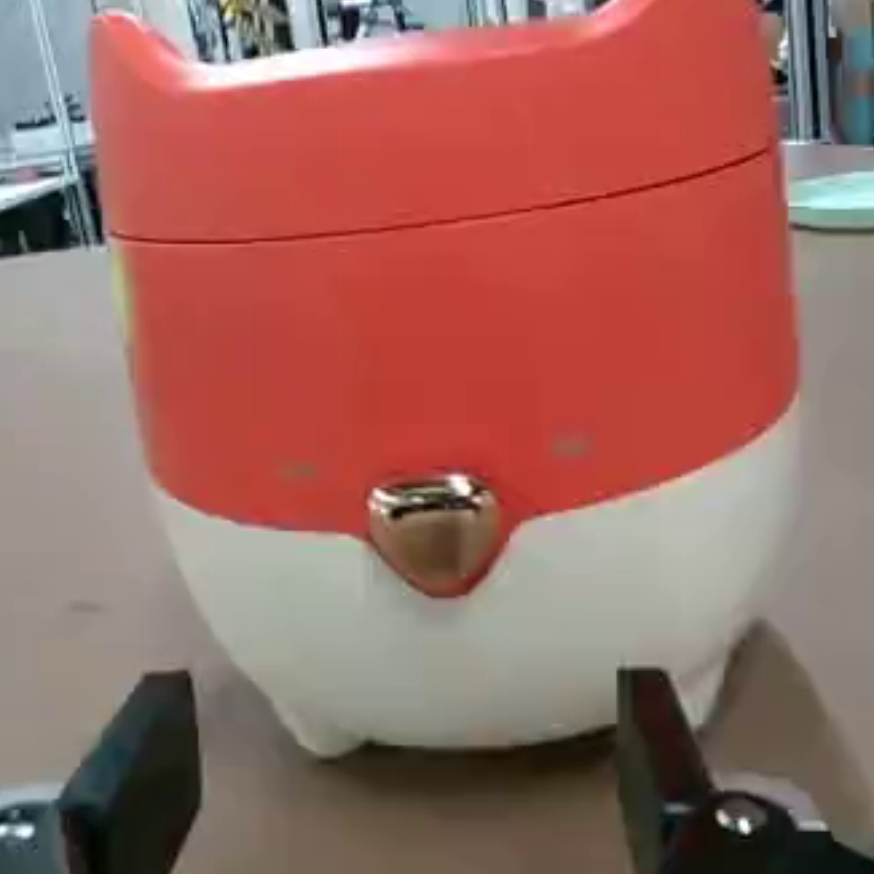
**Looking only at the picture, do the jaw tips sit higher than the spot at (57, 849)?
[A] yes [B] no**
A

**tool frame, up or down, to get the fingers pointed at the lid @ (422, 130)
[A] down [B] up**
B

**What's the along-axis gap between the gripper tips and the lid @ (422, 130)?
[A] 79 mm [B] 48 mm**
B

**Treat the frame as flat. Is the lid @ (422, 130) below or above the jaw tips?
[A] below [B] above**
B

